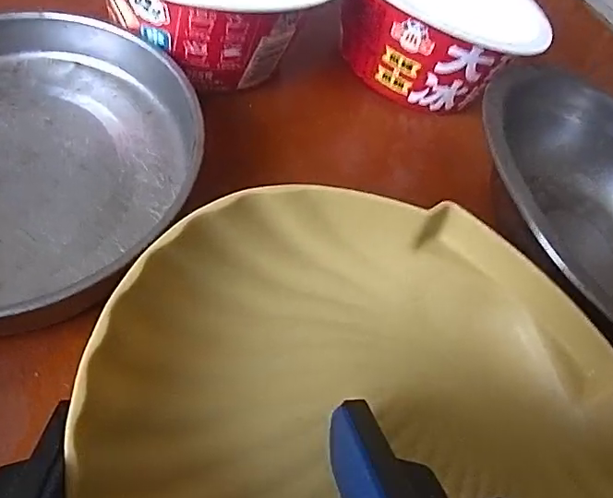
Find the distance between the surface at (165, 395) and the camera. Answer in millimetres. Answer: approximately 116 mm
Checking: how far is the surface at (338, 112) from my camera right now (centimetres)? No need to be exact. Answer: approximately 24 cm
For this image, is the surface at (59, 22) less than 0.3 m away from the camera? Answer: yes
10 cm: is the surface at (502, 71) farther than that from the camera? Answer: yes
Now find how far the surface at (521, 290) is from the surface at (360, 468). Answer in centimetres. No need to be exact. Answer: approximately 9 cm
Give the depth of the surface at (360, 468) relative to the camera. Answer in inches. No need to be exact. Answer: approximately 4 in
